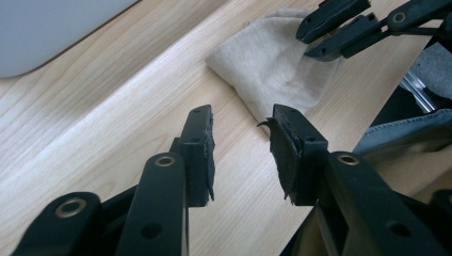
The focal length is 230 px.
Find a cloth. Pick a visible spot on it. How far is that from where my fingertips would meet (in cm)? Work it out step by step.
Where the fingertips would meet: pixel (245, 143), depth: about 11.4 cm
Cloth: pixel (258, 60), depth: about 17.6 cm
Ahead = object depth - fingertip depth = 17.6 - 11.4 = 6.2 cm
Right of the fingertips: about 1.5 cm
Down from the fingertips: about -5.9 cm
Straight-line distance = sqrt(ahead^2 + right^2 + down^2) = sqrt(6.2^2 + 1.5^2 + (-5.9)^2) = 8.7 cm
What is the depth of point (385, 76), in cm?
23.8
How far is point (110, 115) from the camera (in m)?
0.166
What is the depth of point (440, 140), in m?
0.266
